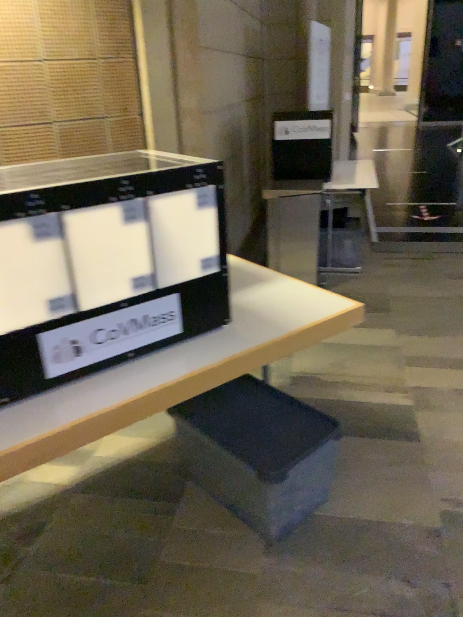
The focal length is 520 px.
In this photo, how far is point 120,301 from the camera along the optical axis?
4.61 ft

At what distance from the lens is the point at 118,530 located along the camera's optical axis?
1.85 meters

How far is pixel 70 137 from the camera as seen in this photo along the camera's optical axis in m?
2.34

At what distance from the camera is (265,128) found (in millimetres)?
4953

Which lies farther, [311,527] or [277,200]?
[277,200]

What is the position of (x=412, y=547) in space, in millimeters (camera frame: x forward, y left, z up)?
(1728, -610, -823)

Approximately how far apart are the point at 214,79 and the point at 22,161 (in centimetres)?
221

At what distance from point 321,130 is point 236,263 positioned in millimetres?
2170

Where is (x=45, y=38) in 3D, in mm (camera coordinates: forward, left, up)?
(2164, 775, 1105)

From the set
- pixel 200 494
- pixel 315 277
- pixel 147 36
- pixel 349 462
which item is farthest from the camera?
pixel 315 277

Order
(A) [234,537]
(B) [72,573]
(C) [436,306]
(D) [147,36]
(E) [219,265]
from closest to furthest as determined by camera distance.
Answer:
(E) [219,265], (B) [72,573], (A) [234,537], (D) [147,36], (C) [436,306]

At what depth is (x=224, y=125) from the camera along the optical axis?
417 centimetres

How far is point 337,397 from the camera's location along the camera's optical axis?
256cm

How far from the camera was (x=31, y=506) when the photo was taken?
6.51ft

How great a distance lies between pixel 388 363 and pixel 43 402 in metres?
2.00

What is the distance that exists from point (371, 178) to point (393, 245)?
70 centimetres

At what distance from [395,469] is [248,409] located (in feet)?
2.18

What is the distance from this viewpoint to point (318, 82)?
490 cm

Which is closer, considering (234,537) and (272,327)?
(272,327)

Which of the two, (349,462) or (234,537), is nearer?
(234,537)

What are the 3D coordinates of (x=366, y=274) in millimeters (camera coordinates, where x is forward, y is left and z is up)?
(4086, -1078, 214)

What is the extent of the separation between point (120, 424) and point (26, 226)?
1.79 ft

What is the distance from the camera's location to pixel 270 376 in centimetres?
264
